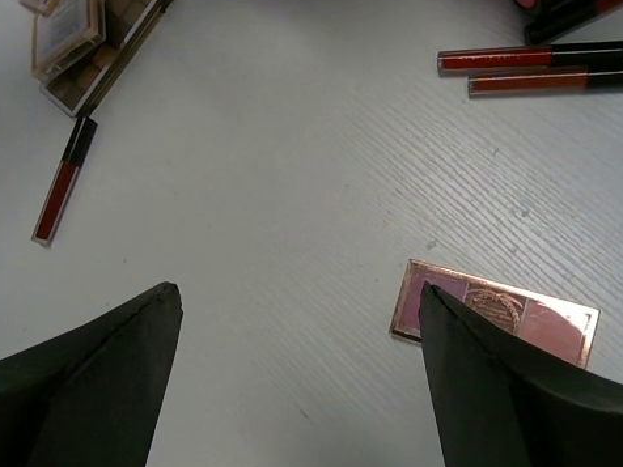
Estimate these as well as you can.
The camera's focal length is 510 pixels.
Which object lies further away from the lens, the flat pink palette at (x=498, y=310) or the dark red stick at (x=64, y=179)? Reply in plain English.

The more distant is the dark red stick.

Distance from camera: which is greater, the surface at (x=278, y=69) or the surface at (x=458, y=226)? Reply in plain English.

The surface at (x=278, y=69) is deeper.

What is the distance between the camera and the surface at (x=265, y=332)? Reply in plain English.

It's about 33.2 centimeters away.

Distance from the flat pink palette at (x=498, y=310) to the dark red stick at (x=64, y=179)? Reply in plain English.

They're about 33.0 centimeters apart.

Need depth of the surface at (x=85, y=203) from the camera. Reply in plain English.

39.8 centimeters, roughly.

